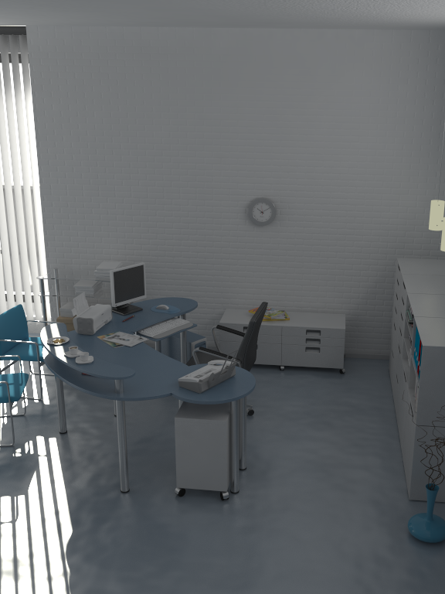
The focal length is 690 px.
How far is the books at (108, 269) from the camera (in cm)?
687.8
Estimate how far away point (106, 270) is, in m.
6.88
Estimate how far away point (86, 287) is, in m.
6.96
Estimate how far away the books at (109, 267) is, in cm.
688.5
